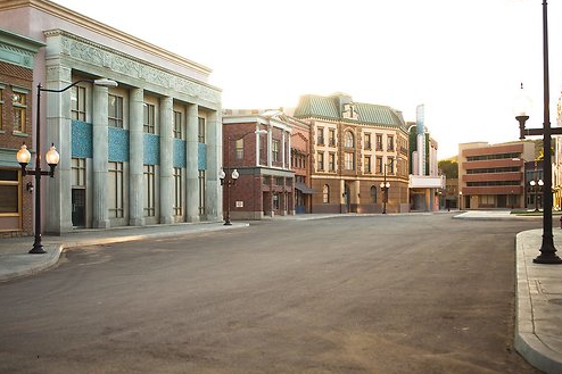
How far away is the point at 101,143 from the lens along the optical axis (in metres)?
34.5

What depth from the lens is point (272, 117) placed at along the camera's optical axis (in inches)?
2263

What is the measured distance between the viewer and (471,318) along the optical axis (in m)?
9.07

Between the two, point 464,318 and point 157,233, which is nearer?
point 464,318

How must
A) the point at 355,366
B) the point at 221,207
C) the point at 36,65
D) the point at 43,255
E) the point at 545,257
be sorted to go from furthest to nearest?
1. the point at 221,207
2. the point at 36,65
3. the point at 43,255
4. the point at 545,257
5. the point at 355,366

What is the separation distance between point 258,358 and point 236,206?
49.6 m

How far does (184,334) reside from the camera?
26.4ft

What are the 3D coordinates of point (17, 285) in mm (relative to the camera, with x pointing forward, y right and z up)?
(13144, -5655, -2125)

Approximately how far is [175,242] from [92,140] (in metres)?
11.5

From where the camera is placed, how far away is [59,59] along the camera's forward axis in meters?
30.5

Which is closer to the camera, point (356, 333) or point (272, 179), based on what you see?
point (356, 333)

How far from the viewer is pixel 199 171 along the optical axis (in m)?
47.1

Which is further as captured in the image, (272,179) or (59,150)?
(272,179)

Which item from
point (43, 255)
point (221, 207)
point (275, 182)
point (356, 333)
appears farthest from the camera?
point (275, 182)

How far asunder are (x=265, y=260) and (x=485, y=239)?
11.8m

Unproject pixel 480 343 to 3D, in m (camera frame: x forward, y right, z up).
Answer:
(7.56, 2.41, -1.89)

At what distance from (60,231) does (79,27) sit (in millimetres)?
11407

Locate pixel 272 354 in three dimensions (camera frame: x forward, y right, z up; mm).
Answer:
(7018, -98, -1889)

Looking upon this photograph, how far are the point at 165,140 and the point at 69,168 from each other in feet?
33.4

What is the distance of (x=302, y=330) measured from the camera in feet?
27.2

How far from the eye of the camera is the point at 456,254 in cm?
1913

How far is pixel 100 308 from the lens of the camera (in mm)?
10088

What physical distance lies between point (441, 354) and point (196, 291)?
5896mm
